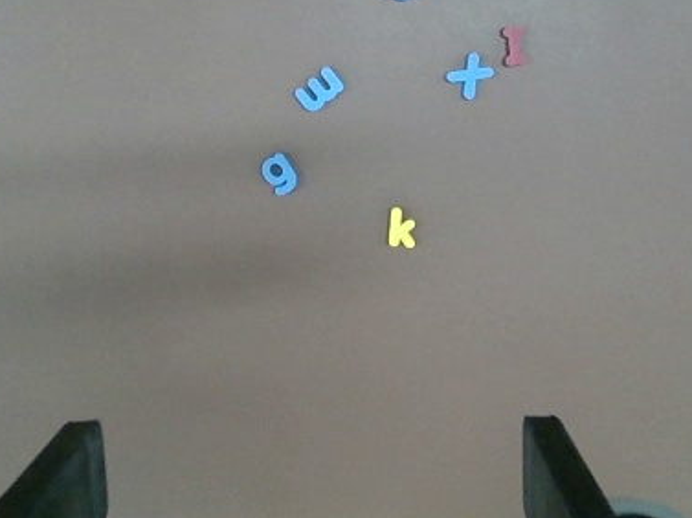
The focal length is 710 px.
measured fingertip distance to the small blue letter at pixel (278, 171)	442 mm
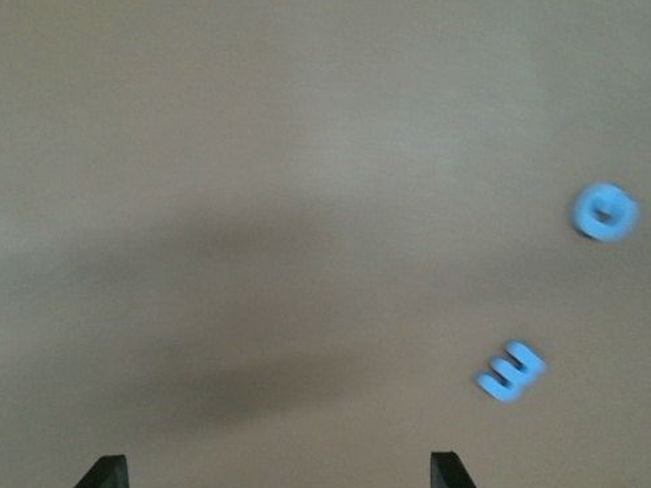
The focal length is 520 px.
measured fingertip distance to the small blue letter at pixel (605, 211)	249 mm
